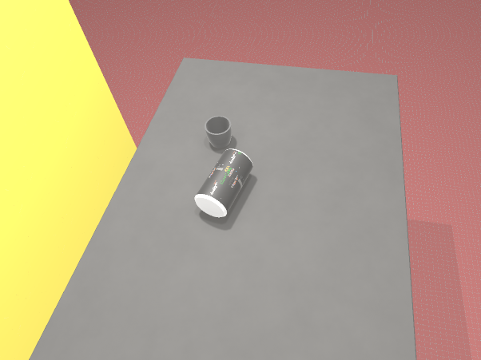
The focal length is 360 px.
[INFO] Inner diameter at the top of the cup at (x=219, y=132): 50 mm
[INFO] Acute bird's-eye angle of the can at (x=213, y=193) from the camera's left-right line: 64 deg
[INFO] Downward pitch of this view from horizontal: 54 deg
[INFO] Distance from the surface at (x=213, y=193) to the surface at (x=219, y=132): 212 mm
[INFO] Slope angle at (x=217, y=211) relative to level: 89 deg
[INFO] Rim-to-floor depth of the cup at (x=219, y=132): 46 mm
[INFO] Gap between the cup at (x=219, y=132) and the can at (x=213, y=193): 44 mm
